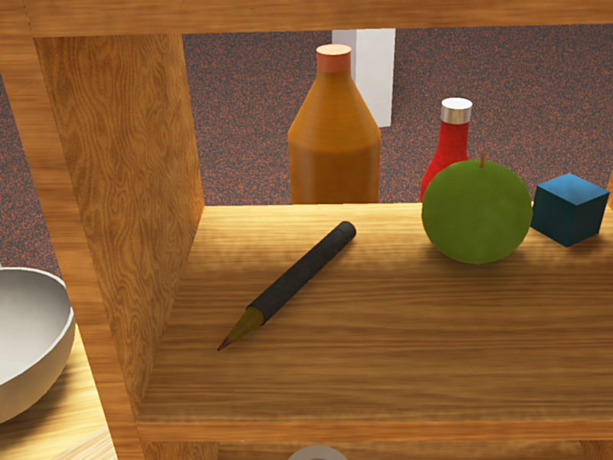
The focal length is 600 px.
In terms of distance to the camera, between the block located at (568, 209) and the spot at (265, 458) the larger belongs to the spot at (265, 458).
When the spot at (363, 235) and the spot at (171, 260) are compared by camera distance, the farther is the spot at (363, 235).
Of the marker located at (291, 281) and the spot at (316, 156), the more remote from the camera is the spot at (316, 156).
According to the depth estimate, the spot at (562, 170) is 233.2cm from the camera.
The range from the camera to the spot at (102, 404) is 29.6cm.
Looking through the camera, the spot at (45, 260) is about 191.2cm away.
